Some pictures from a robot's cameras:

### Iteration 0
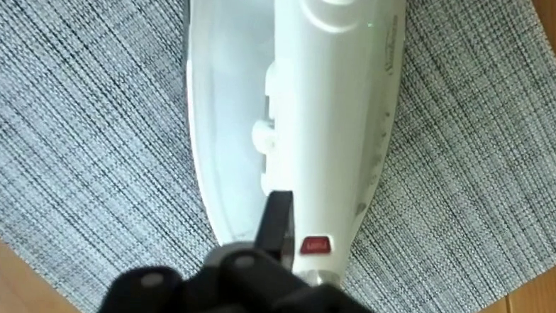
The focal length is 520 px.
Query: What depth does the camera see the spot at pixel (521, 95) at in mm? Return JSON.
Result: {"result_mm": 303}
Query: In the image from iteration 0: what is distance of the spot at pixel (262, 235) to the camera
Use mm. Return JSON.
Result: {"result_mm": 131}

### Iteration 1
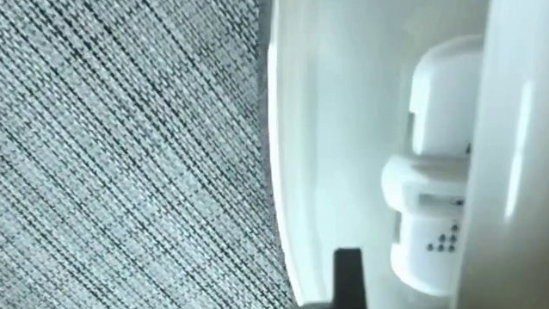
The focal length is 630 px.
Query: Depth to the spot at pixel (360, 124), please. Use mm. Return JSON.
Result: {"result_mm": 206}
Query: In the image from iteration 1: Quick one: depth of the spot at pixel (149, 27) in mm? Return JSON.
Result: {"result_mm": 217}
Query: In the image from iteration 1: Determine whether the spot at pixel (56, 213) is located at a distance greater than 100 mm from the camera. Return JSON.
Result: {"result": true}
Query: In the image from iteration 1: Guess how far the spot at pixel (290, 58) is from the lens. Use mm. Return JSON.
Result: {"result_mm": 199}
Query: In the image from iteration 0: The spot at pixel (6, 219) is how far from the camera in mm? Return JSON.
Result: {"result_mm": 318}
